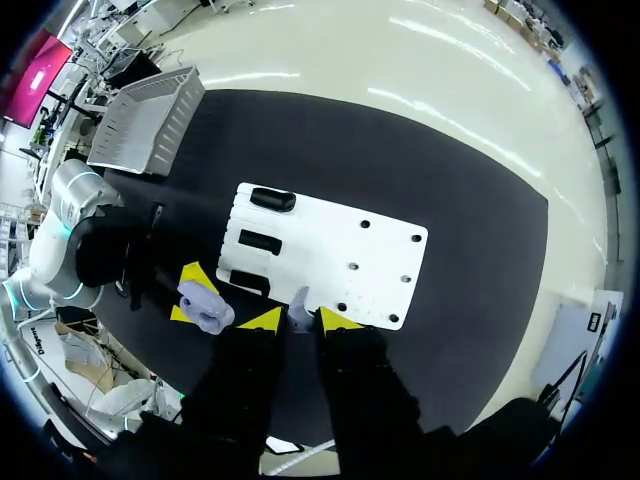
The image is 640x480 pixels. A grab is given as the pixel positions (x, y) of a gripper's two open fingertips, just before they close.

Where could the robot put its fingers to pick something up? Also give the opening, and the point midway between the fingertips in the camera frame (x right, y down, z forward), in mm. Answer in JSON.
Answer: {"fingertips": [[249, 293], [257, 266]], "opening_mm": 43, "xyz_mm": [-79, 68, 294]}

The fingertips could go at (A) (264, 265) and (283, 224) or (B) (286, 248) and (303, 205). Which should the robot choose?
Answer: A

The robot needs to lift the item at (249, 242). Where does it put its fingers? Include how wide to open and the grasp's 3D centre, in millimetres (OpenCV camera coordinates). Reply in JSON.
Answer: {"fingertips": [[260, 255], [268, 227]], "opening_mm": 42, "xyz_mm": [-61, 12, 297]}

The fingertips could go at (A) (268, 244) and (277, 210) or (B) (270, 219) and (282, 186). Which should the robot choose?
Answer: B

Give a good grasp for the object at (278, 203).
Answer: [[272, 218], [281, 187]]

